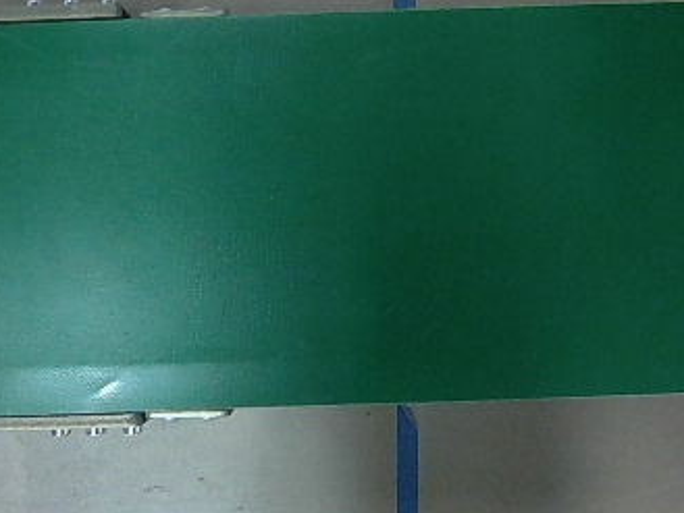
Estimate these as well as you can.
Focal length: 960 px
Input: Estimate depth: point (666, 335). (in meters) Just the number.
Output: 0.371
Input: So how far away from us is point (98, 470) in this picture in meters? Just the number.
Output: 0.436
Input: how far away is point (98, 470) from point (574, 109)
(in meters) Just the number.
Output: 0.260
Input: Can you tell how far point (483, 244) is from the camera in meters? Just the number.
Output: 0.371
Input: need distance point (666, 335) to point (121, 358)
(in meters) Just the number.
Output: 0.209
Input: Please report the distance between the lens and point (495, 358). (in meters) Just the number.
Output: 0.369
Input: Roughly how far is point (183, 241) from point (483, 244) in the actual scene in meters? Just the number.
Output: 0.114
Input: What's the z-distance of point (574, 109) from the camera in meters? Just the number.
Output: 0.372
